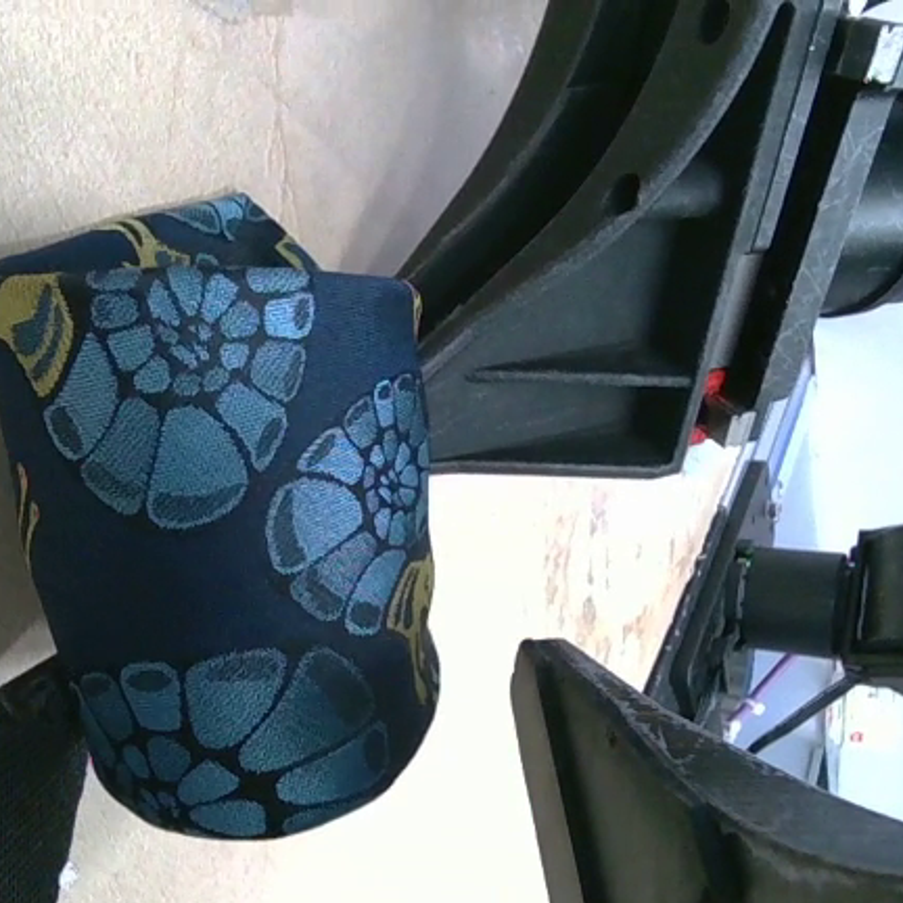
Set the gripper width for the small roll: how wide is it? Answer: About 0.054 meters, judging by the image.
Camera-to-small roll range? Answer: Roughly 0.104 meters.
